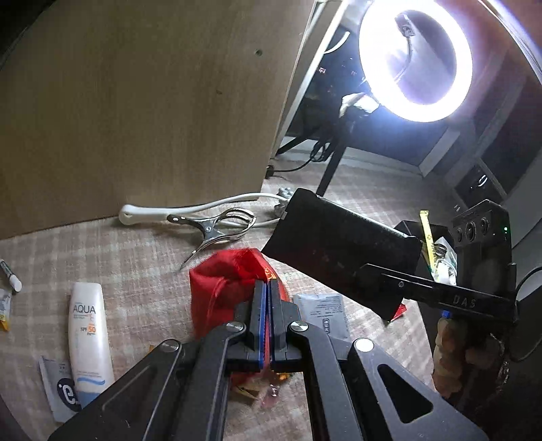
hey which is further back, the spot at pixel (130,205) or the wooden board at (135,111)
Tell me briefly.
It's the spot at pixel (130,205).

Is the yellow stick at (429,244) less than 600 mm away from where the picture was taken?
Yes

how far is the yellow stick at (429,244) from the wooden board at (135,111) in real life
Measure in mm. Tell me briefly.
Just about 563 mm.

